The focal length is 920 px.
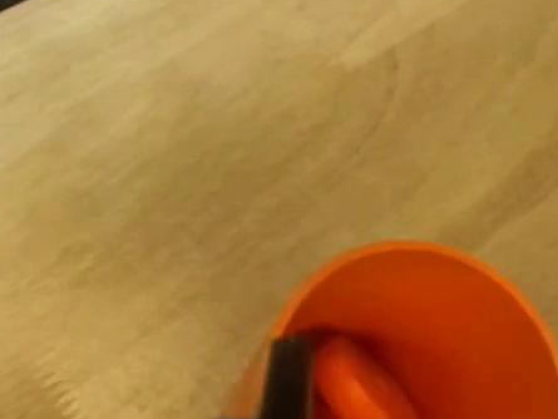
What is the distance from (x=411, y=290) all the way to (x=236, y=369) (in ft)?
0.230

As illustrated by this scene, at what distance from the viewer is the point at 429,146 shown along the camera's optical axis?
323 millimetres

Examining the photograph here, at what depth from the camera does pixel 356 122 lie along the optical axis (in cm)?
31.8

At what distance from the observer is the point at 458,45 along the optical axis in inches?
13.43

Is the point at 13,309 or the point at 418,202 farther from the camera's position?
the point at 418,202

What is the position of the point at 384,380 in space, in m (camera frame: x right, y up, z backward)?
(0.031, -0.051, -0.269)

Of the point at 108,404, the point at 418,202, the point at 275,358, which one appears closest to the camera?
the point at 275,358

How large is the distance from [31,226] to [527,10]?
203 millimetres

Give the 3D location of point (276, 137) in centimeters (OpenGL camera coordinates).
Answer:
(-0.1, 2.4, -30.8)

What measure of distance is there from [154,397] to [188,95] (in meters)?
0.098

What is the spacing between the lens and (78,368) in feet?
0.872

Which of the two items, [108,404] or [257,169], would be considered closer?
[108,404]

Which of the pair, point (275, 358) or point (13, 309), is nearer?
point (275, 358)

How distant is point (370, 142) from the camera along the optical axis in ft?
1.041

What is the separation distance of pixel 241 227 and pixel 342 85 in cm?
6.5

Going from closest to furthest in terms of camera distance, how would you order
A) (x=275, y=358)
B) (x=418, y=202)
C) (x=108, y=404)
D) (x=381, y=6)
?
(x=275, y=358) → (x=108, y=404) → (x=418, y=202) → (x=381, y=6)

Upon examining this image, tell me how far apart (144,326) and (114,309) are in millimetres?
10

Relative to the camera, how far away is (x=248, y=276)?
28.9cm

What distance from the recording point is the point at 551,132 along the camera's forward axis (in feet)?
1.117

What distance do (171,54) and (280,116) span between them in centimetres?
4.0

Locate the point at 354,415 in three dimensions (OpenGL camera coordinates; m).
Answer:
(0.022, -0.060, -0.261)

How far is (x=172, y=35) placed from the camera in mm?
309

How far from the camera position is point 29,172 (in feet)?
0.922
